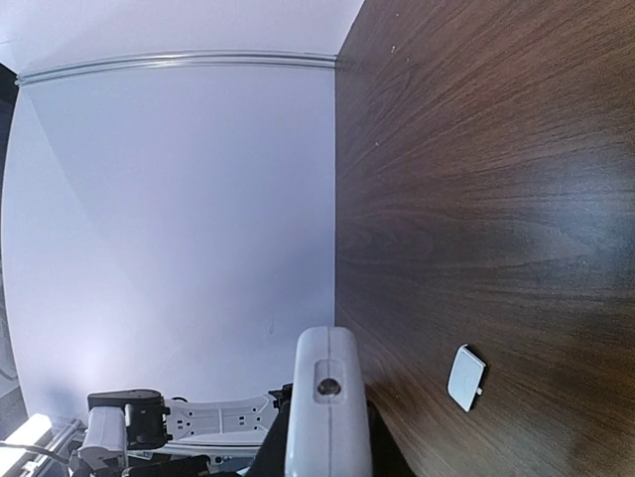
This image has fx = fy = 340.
The camera sees pixel column 155, row 247 at a depth of 72.4 cm.
A string stretched from pixel column 155, row 247 to pixel column 536, row 464 would measure 78.9 cm.
Given pixel column 298, row 201 and pixel column 459, row 149, the farther one from the lens is pixel column 298, row 201.
The distance of pixel column 341, row 324 from pixel column 565, row 452 is about 55.0 cm.
Of pixel column 341, row 324 and pixel column 565, row 452, the one in front from the camera's view is pixel column 565, row 452.
The depth of pixel column 536, row 464 is 15.2 cm.
The distance from the camera to pixel column 223, row 67 is 75.3 cm.
